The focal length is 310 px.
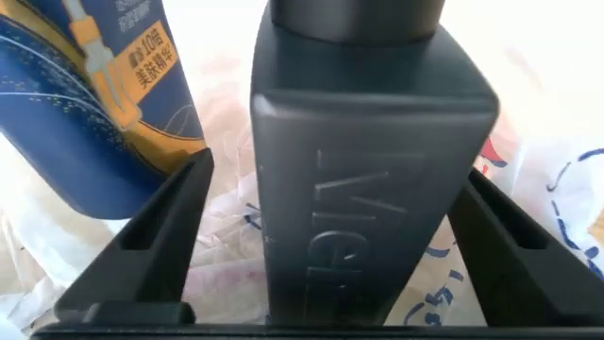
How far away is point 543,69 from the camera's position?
0.844 feet

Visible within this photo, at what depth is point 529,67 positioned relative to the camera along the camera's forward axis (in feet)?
0.851

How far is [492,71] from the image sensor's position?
10.14 inches

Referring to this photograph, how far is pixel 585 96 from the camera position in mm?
233

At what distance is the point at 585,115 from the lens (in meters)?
0.217

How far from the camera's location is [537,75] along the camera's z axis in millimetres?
252

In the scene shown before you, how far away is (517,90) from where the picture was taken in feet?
0.777

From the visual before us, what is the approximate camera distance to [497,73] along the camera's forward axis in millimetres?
255

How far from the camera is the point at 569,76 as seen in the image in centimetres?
25.2
